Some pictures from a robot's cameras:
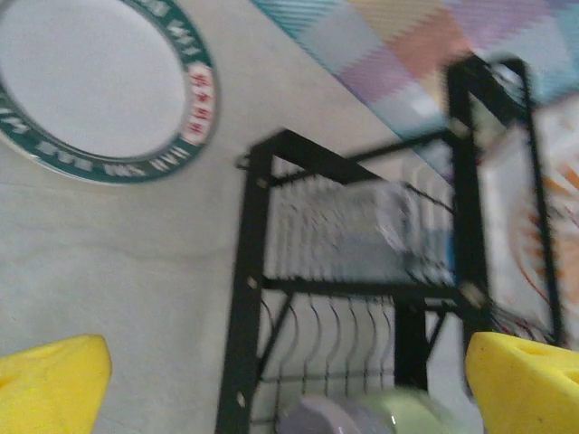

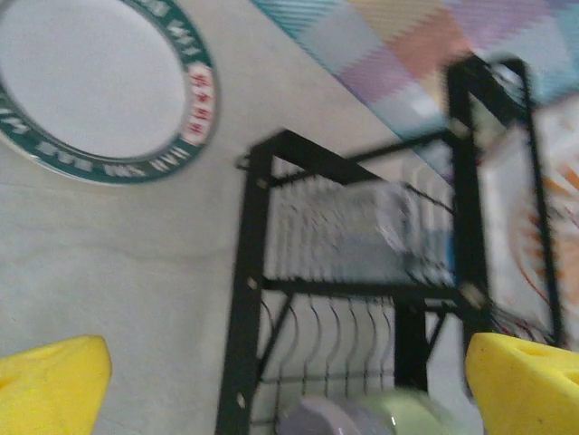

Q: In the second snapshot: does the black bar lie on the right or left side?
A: Right.
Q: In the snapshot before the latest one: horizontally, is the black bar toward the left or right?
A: Right.
